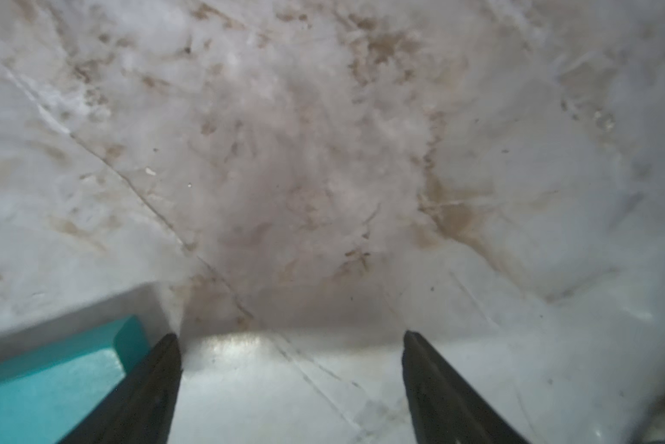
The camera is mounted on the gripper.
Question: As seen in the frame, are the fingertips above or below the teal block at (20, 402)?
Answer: The fingertips appear above the teal block at (20, 402) in the frame.

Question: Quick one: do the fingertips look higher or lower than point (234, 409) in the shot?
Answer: In the shot, the fingertips appear higher than point (234, 409).

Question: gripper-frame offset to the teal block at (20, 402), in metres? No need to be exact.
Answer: The hand-frame displacement from the fingertips to the teal block at (20, 402) is 0.08 m left, 0.00 m down and 0.02 m back.

